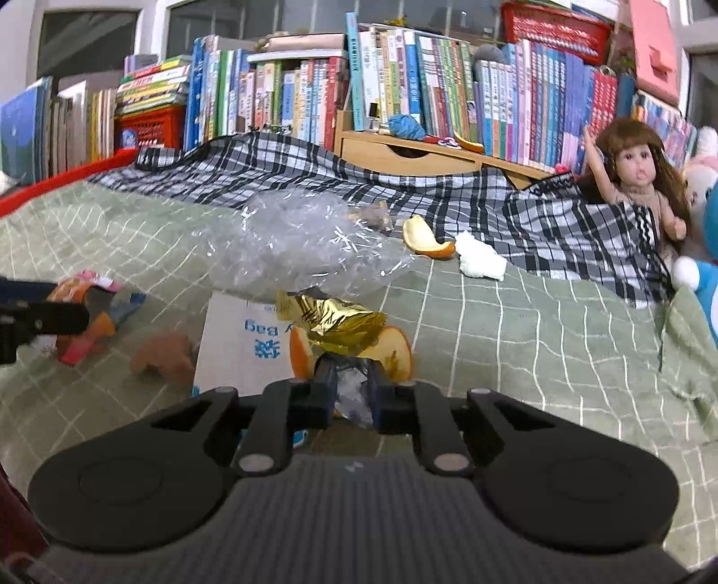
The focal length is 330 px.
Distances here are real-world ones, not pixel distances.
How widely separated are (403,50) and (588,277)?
501mm

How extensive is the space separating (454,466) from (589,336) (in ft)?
0.81

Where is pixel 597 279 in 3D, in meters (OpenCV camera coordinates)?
(0.278, -0.008, 0.309)

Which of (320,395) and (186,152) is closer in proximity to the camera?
(320,395)

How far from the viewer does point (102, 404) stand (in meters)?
0.14

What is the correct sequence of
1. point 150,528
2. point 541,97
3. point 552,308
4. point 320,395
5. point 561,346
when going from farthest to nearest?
point 541,97
point 552,308
point 561,346
point 320,395
point 150,528

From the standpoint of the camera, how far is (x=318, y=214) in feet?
0.83

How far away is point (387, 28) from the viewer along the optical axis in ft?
1.63

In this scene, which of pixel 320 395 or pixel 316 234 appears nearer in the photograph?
pixel 320 395

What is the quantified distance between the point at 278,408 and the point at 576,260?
38.9 centimetres

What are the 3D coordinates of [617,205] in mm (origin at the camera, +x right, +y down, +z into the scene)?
(377, -116, 359)

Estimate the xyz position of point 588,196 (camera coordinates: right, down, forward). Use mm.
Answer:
(361, -137, 410)

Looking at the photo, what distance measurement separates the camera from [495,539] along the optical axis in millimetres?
35

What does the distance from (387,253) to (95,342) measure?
8.38 inches

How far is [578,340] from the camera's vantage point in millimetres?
224

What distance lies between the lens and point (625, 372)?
0.630 ft

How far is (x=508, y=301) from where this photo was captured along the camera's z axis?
256 mm

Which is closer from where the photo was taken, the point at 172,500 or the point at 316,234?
the point at 172,500

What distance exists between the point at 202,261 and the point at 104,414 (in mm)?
170

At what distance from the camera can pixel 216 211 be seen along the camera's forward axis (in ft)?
1.24

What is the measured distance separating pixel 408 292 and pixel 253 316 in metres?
0.12

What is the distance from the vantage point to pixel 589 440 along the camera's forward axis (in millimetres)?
54

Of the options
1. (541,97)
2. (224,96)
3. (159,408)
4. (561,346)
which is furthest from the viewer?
(224,96)
